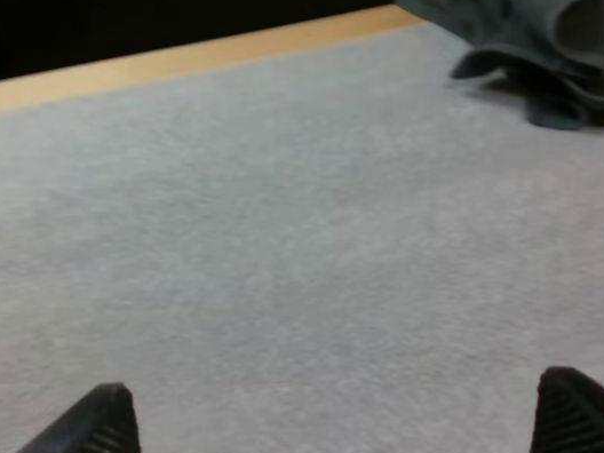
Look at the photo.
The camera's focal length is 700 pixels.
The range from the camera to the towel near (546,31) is 59.3 cm.
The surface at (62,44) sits 112.2 cm from the camera.
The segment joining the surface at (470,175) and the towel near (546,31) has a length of 14.4 cm.
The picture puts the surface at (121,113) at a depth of 64.9 cm.
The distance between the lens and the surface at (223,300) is 48.2 cm.
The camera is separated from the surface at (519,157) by 57.1 cm.
